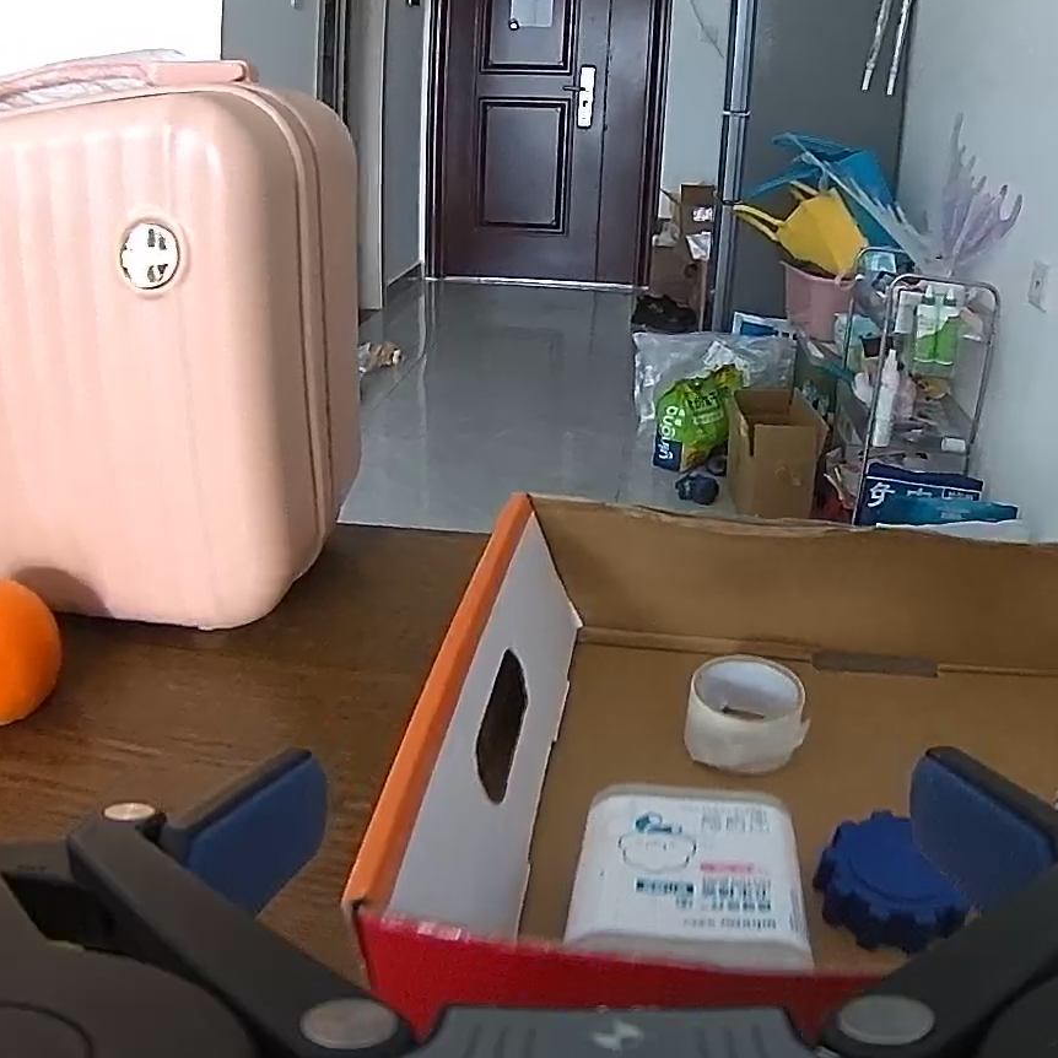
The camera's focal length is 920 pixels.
<question>Printed on a clear overhead transparency and flipped over, which side of the blue gear would the white tissue pack show up on, right or left?</question>
<answer>right</answer>
<question>If the tape roll were put where the white tissue pack is and the white tissue pack where the tape roll is, would the white tissue pack be moving toward the camera?</question>
<answer>no</answer>
<question>Which half, top or bottom, does the white tissue pack occupy after the frame is given a three-quarter turn anticlockwise?</question>
<answer>bottom</answer>
